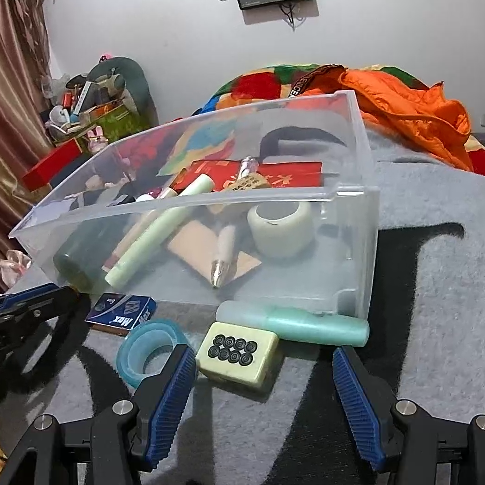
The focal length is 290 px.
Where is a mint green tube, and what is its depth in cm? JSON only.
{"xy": [304, 327], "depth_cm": 12.0}
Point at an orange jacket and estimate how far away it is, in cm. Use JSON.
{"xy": [414, 103], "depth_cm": 39.4}
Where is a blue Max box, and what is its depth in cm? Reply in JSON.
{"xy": [121, 312], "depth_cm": 16.4}
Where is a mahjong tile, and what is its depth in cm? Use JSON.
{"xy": [237, 351], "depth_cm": 12.0}
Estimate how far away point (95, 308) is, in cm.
17.2
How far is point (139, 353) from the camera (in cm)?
13.5
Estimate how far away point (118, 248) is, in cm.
13.7
